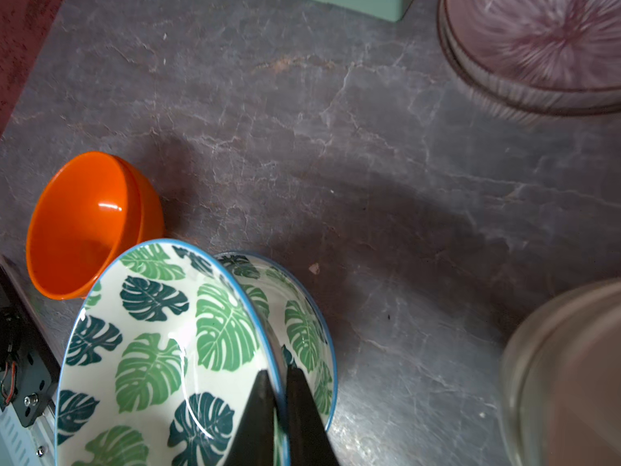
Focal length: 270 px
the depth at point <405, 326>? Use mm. The depth is 191 mm.
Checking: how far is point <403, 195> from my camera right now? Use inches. Depth: 7.9 in.
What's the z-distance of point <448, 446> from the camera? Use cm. Maybe 17.8 cm.
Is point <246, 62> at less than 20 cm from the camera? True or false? False
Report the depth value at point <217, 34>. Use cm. It's roughly 26.1 cm from the lens.
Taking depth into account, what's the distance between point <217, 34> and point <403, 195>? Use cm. 23.3 cm
